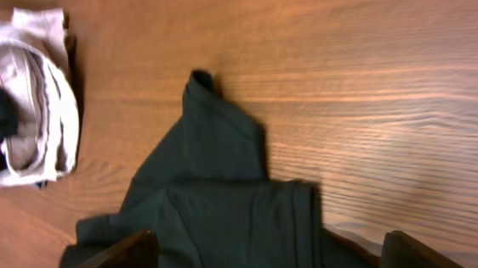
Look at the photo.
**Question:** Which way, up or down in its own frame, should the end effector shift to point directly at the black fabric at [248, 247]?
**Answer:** down

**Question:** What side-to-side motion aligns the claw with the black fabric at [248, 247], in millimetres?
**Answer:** left by 20 millimetres

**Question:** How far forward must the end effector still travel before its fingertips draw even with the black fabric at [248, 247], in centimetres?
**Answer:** roughly 11.9 centimetres

